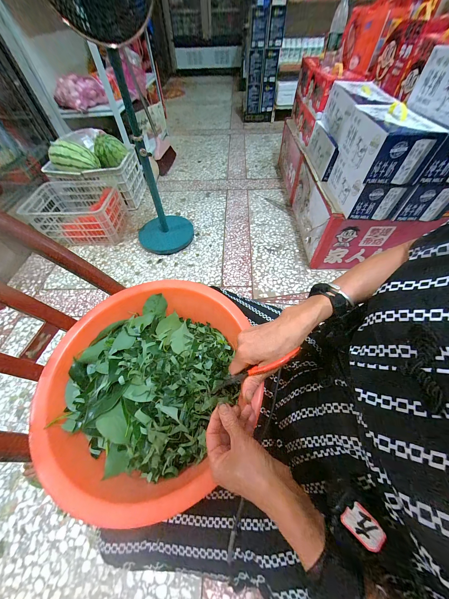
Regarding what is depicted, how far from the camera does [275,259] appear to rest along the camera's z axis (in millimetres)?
1125

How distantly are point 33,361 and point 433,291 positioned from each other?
23.42 inches

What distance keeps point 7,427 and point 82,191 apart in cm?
129.7

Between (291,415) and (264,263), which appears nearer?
(291,415)

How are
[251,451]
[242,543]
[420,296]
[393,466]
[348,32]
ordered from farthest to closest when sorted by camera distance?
[348,32] → [242,543] → [251,451] → [420,296] → [393,466]

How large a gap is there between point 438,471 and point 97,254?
142.9 cm

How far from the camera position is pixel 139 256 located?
1172 millimetres

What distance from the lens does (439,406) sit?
14.1 centimetres

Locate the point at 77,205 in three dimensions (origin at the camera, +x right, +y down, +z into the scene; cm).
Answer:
(-99.3, -63.6, 138.3)

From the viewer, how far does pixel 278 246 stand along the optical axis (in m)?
1.19

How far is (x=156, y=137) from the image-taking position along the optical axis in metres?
1.67

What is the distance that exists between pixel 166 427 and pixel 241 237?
109.3 cm

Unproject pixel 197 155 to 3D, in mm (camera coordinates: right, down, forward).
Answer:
(-260, -1364, 1936)

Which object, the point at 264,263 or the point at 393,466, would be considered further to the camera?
the point at 264,263

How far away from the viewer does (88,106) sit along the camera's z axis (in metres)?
1.27

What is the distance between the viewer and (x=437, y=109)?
0.63 m

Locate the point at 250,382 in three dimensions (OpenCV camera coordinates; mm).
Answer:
(34, 106, 261)

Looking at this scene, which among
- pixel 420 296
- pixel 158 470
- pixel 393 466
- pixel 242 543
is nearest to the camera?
pixel 393 466

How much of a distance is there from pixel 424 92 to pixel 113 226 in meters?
1.44

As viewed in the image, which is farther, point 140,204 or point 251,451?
point 140,204

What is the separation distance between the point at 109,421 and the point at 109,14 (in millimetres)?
980

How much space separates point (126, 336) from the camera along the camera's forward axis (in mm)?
440

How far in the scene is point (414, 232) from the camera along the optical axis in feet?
2.80
